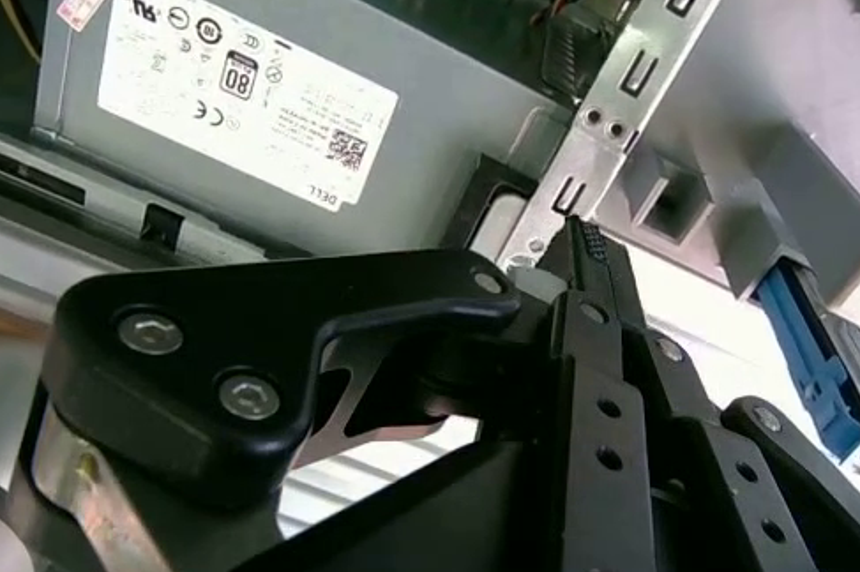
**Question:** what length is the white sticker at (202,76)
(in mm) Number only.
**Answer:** 77

